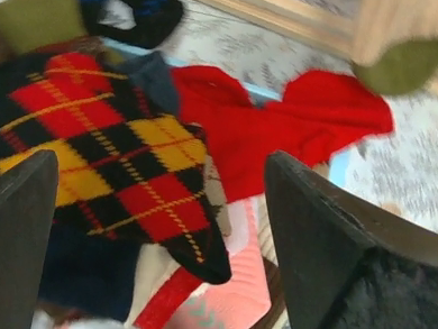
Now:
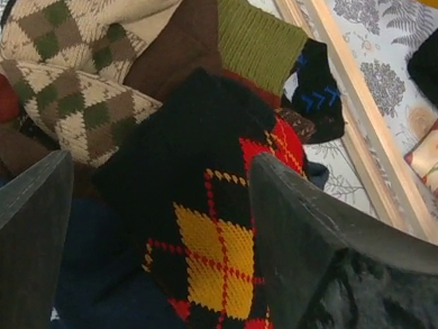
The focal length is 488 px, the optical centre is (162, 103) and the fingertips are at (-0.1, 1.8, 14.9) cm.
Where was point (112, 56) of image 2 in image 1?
out of view
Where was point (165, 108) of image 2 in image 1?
out of view
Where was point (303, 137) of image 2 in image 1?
[94, 51]
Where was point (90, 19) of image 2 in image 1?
out of view
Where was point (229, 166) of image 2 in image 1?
[13, 115]
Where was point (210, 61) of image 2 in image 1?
[3, 57]
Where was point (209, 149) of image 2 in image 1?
out of view
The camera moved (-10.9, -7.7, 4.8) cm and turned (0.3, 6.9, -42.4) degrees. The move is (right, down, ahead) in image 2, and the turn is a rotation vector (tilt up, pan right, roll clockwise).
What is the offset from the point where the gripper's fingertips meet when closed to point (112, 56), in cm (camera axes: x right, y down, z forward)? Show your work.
In image 1: out of view, so can't triangulate
Depth ≈ 22.9 cm
Right of the camera = (x − centre x) × depth / focal length = (112 − 162) × 22.9 / 488 = -2.3 cm
Down from the camera = (y − centre y) × depth / focal length = (56 − 103) × 22.9 / 488 = -2.2 cm
From the fingertips = (right, down, depth) − fingertips = (-2.3, -2.2, 22.9) − (-0.1, 1.8, 14.9) = (-2.2, -4.0, 8.0) cm
Between the fingers? no
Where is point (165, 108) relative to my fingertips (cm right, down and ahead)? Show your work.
In image 1: out of view, so can't triangulate
Depth ≈ 18.2 cm
Right of the camera = (x − centre x) × depth / focal length = (165 − 162) × 18.2 / 488 = 0.1 cm
Down from the camera = (y − centre y) × depth / focal length = (108 − 103) × 18.2 / 488 = 0.2 cm
From the fingertips = (right, down, depth) − fingertips = (0.1, 0.2, 18.2) − (-0.1, 1.8, 14.9) = (0.2, -1.6, 3.3) cm
Between the fingers? no
